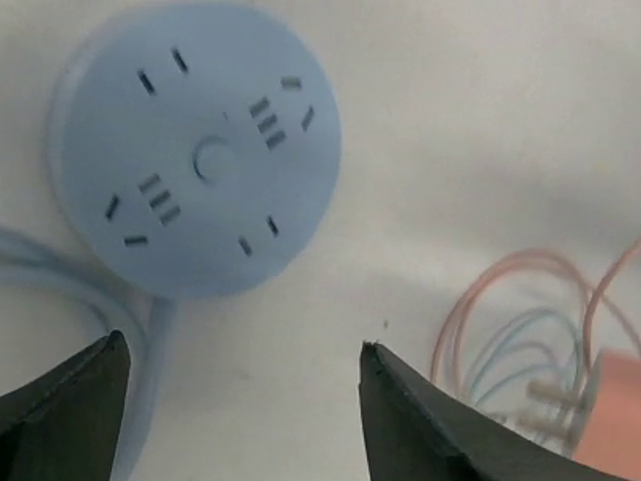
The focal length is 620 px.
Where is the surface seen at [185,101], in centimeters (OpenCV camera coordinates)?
(-4.3, -4.4, 19.7)

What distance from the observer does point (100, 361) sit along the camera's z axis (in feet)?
0.398

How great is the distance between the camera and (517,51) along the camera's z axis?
0.991 ft

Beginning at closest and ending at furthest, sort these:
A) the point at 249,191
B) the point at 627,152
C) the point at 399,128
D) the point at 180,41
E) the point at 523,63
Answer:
the point at 180,41 → the point at 249,191 → the point at 399,128 → the point at 523,63 → the point at 627,152

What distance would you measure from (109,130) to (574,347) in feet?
1.054

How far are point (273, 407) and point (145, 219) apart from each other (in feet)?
0.410

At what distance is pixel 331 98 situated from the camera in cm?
22.6

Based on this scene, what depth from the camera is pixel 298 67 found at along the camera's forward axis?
215 mm

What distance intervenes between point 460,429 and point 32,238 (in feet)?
0.562

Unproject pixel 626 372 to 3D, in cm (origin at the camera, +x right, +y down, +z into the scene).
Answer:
(8.0, 3.5, 16.6)

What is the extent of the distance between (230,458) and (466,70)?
20.8 centimetres

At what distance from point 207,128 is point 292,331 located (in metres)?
0.111

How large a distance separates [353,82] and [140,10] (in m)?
0.091

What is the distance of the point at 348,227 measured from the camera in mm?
279

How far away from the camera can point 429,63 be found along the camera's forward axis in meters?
0.278

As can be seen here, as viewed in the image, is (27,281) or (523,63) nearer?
(27,281)

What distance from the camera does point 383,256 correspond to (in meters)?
0.294

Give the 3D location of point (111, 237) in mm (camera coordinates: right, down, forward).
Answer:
(-68, -1, 195)

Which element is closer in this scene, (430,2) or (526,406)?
(430,2)

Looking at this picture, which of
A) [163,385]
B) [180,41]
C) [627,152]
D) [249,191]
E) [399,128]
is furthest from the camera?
[627,152]

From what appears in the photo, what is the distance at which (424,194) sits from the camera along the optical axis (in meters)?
0.297

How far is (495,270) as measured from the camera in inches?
13.24

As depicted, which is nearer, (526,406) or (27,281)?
(27,281)
